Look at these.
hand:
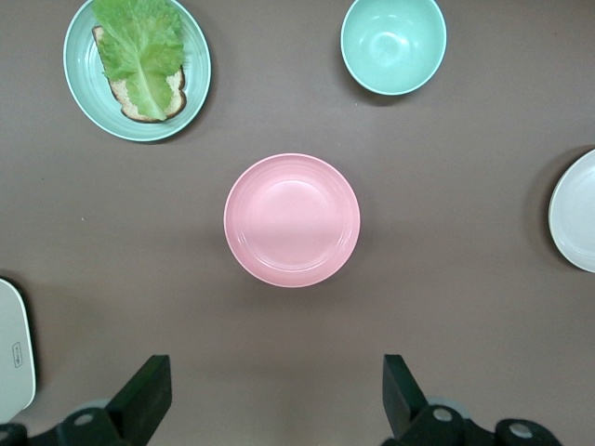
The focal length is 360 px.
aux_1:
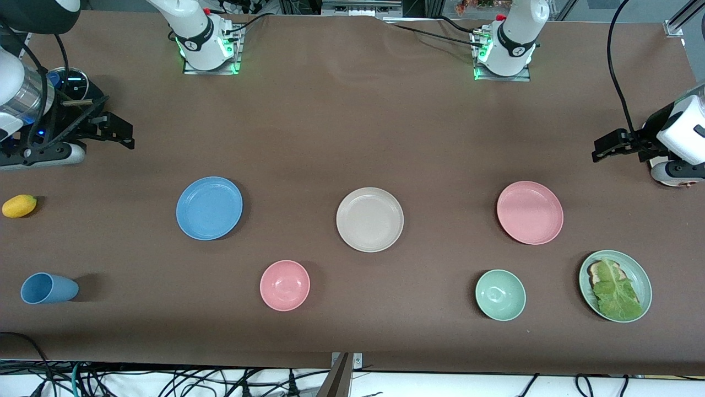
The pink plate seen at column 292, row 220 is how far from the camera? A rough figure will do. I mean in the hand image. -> Looks like 21in.
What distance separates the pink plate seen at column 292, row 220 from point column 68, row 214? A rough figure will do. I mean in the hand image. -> I get 13in.
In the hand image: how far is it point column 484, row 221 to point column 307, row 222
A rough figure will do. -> Best guess: 11in.
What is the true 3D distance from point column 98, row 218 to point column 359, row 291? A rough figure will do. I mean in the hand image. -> About 16in.
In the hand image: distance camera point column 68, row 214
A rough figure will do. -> The camera is 21in from point column 68, row 214.
